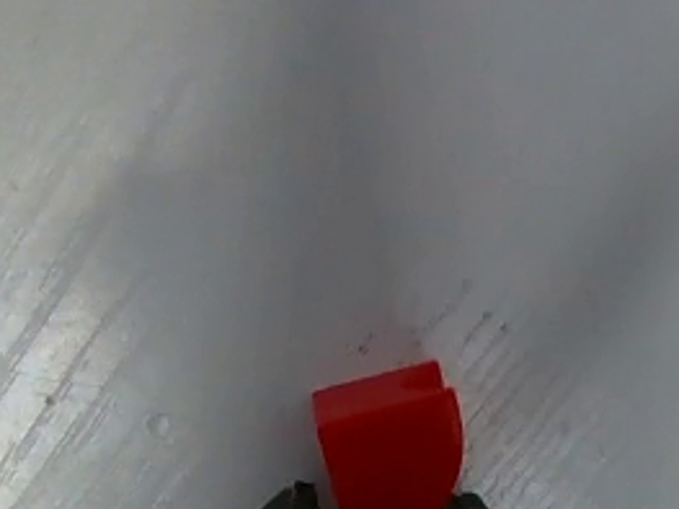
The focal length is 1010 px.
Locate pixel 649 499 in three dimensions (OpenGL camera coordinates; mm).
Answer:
(49, -38, -153)

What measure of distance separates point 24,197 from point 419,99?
0.055 m

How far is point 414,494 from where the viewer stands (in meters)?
0.140

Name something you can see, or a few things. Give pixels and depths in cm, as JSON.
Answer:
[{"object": "small red lego", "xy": [388, 474], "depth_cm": 13.8}]

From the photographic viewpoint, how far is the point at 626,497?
0.500ft

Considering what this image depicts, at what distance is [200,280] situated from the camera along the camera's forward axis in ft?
0.472

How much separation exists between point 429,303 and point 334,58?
36 millimetres

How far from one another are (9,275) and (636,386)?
92 mm

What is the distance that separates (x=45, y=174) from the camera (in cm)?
14.1

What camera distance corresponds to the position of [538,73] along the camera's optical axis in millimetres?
142

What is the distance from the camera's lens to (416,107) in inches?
5.58

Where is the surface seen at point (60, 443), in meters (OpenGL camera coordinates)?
(-0.040, -0.027, -0.147)

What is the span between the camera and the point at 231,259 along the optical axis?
14.4 cm

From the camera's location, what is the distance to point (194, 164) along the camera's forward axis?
0.141 metres
